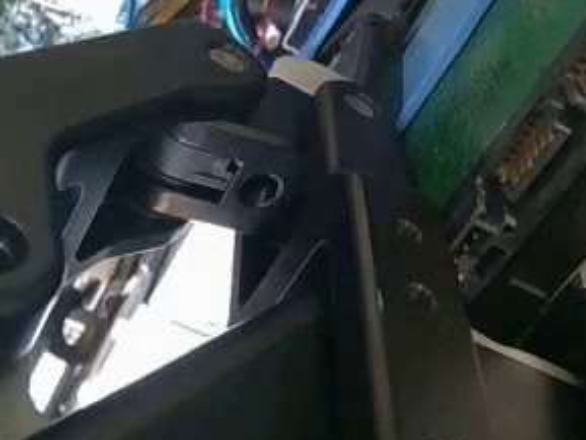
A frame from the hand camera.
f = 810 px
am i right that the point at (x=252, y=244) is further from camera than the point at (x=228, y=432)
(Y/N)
Y
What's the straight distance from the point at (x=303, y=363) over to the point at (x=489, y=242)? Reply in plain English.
3.8 cm or so.
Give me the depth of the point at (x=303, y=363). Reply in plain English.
The point at (x=303, y=363) sits about 8.0 cm away.
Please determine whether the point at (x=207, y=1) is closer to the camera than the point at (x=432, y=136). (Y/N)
N
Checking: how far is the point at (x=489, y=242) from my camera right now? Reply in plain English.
Estimated at 10.6 cm.
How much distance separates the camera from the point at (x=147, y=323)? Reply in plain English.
About 28.6 cm from the camera.
